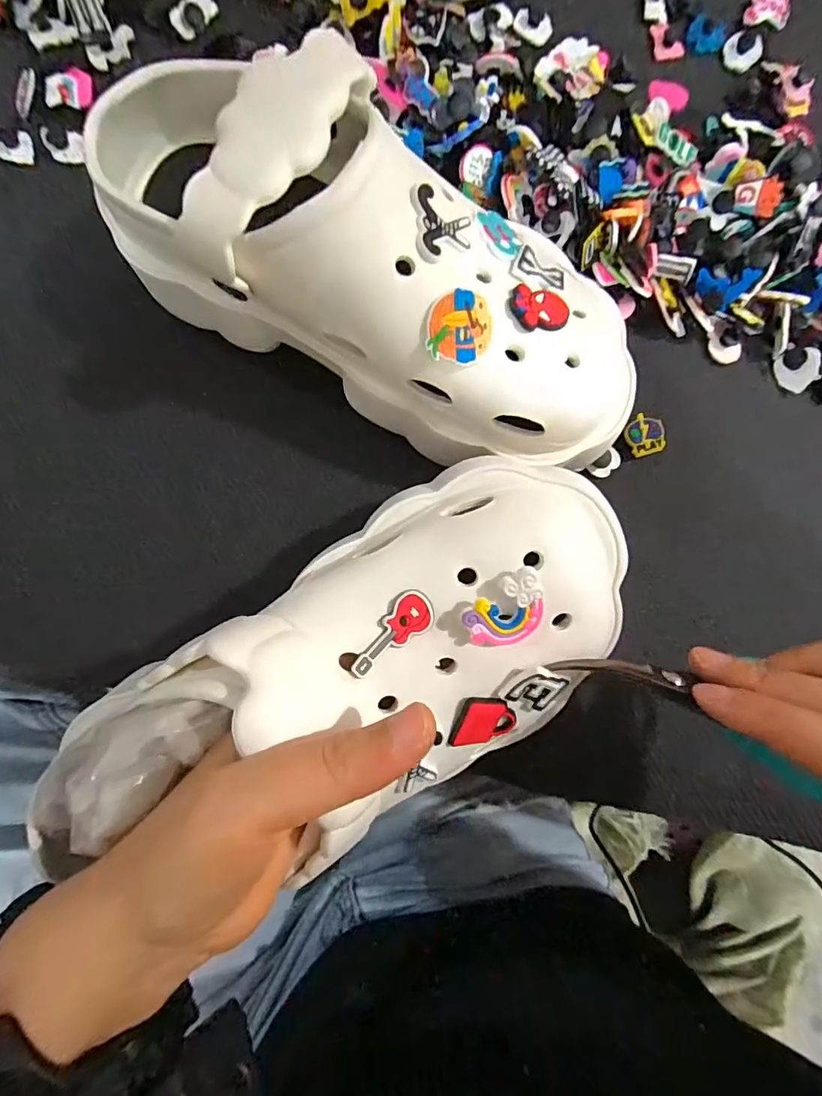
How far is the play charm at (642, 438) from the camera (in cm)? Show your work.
Opposite edges: (640, 413), (640, 459)
Real span ≈ 2.7 cm
Span in the image = 459 − 413 = 46 px
Focal length ≈ 490 px
Depth = focal length × real span ÷ span in the image = 490 × 2.7 ÷ 46 = 28.8 cm
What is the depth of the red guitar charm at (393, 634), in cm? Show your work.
Opposite edges: (417, 592), (360, 679)
Real span ≈ 3.6 cm
Span in the image = √((417 − 360)² + (679 − 592)²) = 104 px
Depth = focal length × real span ÷ span in the image = 490 × 3.6 ÷ 104 = 17.0 cm
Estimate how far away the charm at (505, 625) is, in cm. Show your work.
Opposite edges: (463, 613), (543, 613)
Real span ≈ 2.8 cm
Span in the image = 543 − 463 = 80 px
Depth = focal length × real span ÷ span in the image = 490 × 2.8 ÷ 80 = 17.1 cm
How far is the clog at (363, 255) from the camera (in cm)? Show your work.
Opposite edges: (171, 61), (601, 477)
Real span ≈ 27.9 cm
Span in the image = √((601 − 171)² + (477 − 61)²) = 598 px
Depth = focal length × real span ÷ span in the image = 490 × 27.9 ÷ 598 = 22.9 cm
